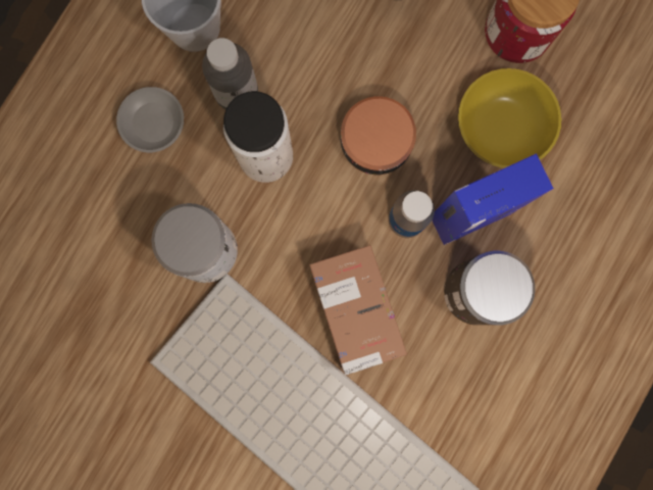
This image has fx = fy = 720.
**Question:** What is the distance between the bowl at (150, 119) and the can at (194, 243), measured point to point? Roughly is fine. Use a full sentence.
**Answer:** distance from the bowl at (150, 119) to the can at (194, 243) is roughly 203 mm

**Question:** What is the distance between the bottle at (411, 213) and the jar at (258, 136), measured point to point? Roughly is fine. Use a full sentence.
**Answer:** distance from the bottle at (411, 213) to the jar at (258, 136) is roughly 175 mm

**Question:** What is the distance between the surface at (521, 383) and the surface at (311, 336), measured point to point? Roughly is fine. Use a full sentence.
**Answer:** distance from the surface at (521, 383) to the surface at (311, 336) is roughly 242 mm

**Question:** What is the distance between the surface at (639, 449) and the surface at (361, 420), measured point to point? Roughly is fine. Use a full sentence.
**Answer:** distance from the surface at (639, 449) to the surface at (361, 420) is roughly 1167 mm

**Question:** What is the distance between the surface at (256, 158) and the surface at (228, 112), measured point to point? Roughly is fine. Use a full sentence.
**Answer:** distance from the surface at (256, 158) to the surface at (228, 112) is roughly 54 mm

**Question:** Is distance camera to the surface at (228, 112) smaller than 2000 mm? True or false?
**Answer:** True

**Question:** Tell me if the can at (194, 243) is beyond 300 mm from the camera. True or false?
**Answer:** True

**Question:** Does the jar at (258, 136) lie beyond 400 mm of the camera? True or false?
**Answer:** True

